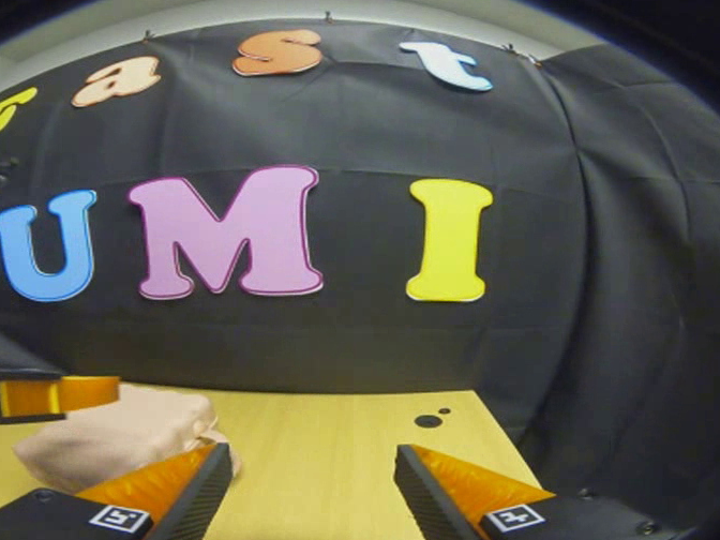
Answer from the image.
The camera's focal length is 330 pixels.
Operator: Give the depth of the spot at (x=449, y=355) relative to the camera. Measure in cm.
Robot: 67.3 cm
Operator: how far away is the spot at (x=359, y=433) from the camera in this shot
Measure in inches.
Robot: 20.9 in
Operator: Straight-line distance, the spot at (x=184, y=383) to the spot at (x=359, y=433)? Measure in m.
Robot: 0.428 m
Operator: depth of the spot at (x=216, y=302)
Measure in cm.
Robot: 59.0 cm
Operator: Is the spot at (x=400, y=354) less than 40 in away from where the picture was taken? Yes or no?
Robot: yes
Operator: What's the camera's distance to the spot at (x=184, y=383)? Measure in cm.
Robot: 63.0 cm
